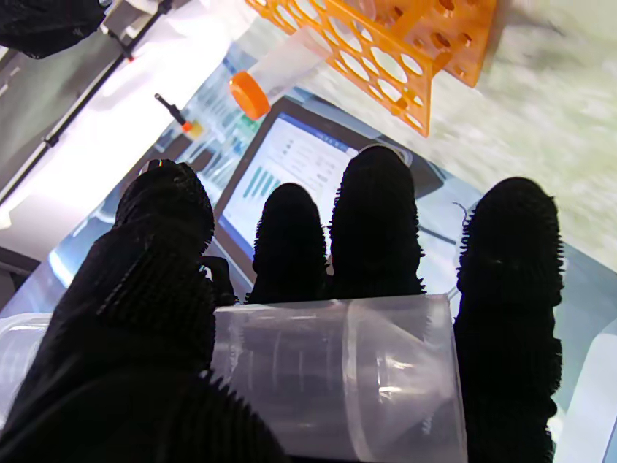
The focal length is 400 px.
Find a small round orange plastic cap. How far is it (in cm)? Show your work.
Location: (248, 93)
Opposite edges: (235, 74), (262, 116)
Size in the image = sqrt((262 - 235)^2 + (116 - 74)^2) = 50 px
Actual size ≈ 3.3 cm
Distance from the camera = focal length * actual size / size in the image = 400 * 3.3 / 50 = 26.4 cm
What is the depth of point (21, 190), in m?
1.335
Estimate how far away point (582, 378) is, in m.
0.472
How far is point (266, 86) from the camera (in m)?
0.280
